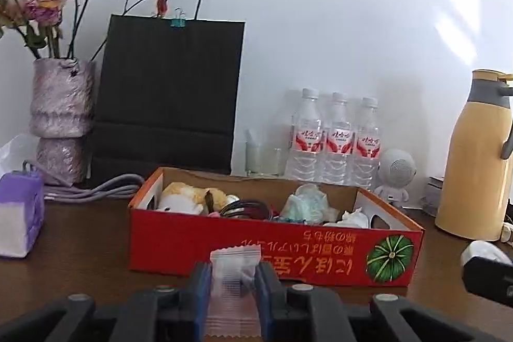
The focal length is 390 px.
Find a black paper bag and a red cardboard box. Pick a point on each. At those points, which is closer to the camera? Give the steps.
Black paper bag: at (164, 107), depth ≈ 66.7 cm
Red cardboard box: at (167, 241), depth ≈ 38.7 cm
Depths: 38.7 < 66.7
Answer: red cardboard box
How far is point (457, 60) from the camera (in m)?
0.761
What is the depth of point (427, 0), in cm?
73.3
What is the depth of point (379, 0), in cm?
73.4
